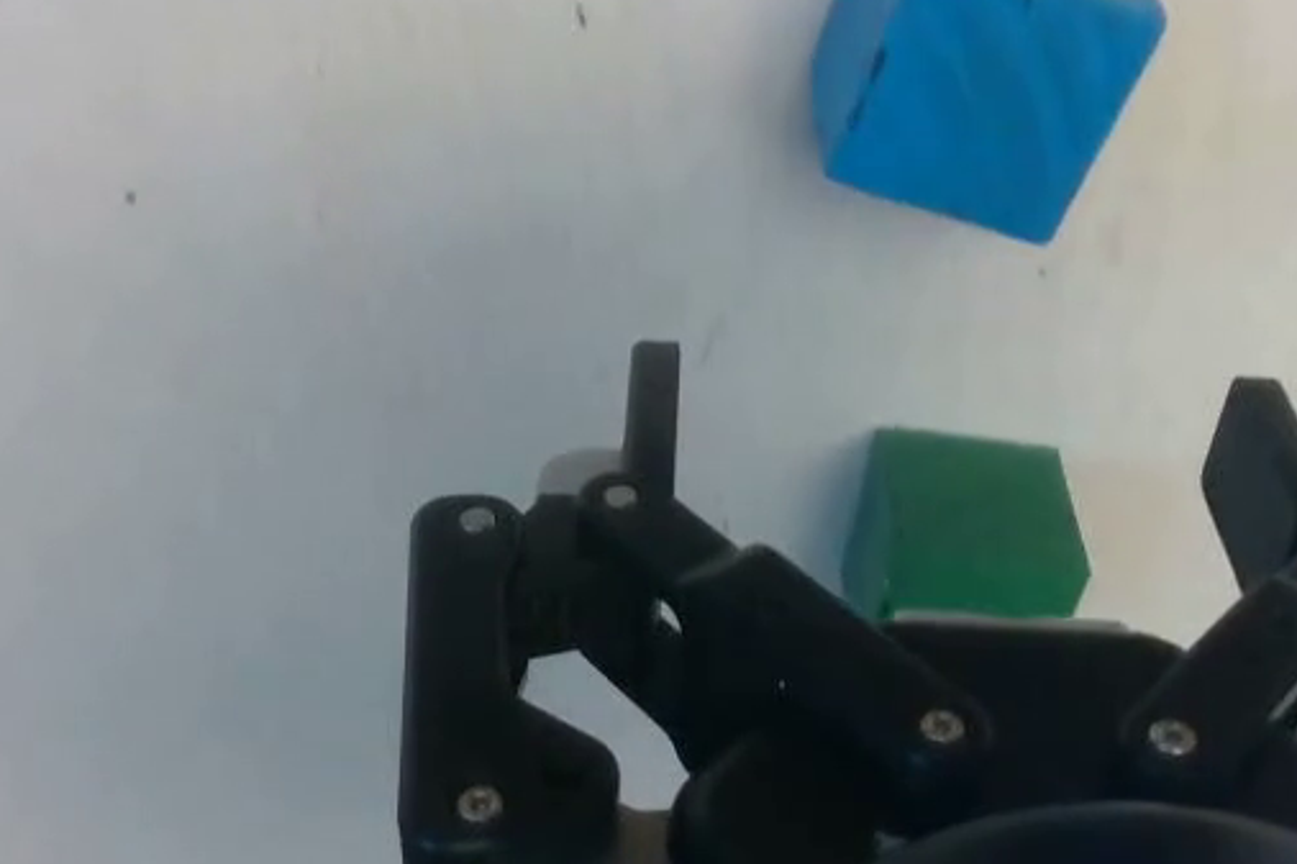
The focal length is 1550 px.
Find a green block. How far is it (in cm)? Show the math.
Position in the image: (965, 524)
Endpoints: (852, 524), (1077, 524)
Size in pixels = 1077 - 852 = 225 px
Physical size ~ 5.9 cm
Distance = focal length * physical size / size in pixels = 1550 * 5.9 / 225 = 40.6 cm
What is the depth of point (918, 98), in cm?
29.6
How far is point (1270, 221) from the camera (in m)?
0.365
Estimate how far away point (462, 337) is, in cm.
38.4
